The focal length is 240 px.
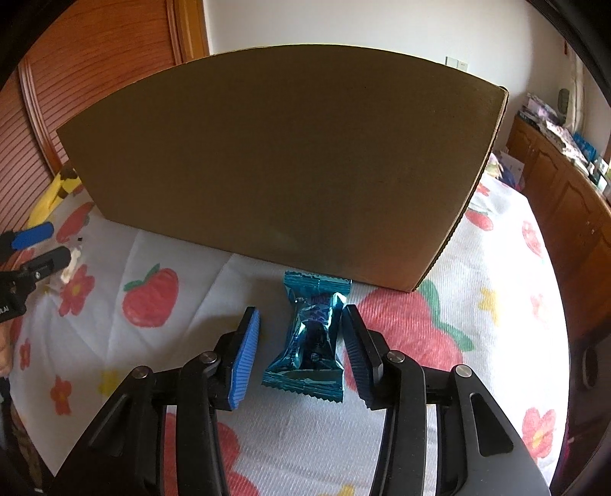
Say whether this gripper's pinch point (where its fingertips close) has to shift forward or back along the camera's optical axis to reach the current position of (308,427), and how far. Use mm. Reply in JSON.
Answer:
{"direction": "back", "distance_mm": 41}

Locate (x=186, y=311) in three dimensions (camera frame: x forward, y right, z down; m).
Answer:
(0.129, -0.069, 0.037)

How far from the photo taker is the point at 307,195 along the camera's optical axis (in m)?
0.097

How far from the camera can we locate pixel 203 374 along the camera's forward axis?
0.066 meters

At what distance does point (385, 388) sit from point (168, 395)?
0.075 metres

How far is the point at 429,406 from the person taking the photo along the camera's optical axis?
0.089 m

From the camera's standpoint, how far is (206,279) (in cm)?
14.5

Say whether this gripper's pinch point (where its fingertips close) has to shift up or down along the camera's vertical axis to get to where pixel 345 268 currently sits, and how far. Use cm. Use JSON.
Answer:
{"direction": "up", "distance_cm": 2.8}

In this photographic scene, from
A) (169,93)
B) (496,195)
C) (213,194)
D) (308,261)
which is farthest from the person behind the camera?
(496,195)

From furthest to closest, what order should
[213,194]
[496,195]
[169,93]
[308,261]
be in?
[496,195] > [308,261] > [213,194] > [169,93]

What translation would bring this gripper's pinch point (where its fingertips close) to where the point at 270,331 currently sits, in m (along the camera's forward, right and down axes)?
(-0.007, -0.017, 0.006)

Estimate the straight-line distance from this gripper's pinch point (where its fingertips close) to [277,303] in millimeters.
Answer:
16

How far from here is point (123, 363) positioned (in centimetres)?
10.3

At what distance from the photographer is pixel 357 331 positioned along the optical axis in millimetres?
93

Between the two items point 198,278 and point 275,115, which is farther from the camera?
point 198,278

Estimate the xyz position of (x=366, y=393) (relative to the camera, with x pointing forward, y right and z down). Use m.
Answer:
(0.071, 0.024, 0.051)

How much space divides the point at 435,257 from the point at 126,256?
0.221m

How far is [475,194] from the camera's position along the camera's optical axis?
0.658 ft

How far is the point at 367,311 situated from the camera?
0.417 feet

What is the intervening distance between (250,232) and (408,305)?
102 mm

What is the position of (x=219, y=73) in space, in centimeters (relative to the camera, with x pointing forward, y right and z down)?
(6.1, -2.8, -6.3)

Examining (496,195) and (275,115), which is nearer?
(275,115)

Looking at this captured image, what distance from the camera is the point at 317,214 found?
0.344 ft

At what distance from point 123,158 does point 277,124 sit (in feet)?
0.358

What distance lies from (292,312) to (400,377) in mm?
73

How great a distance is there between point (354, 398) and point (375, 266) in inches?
2.76

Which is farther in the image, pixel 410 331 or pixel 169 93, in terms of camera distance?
pixel 410 331
